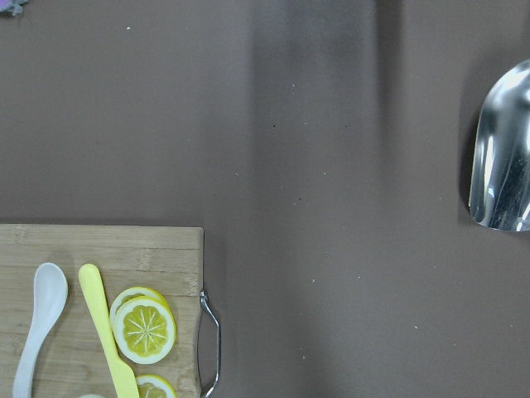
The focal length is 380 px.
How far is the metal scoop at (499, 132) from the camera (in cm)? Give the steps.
Physical size ~ 13.0 cm
Edge pixels: (499, 80), (499, 229)
Size in pixels = 229 - 80 = 149 px
Distance = focal length * physical size / size in pixels = 380 * 13.0 / 149 = 33.2 cm
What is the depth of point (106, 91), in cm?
39.8
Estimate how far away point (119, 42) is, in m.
0.397
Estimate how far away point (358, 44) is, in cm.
37.0
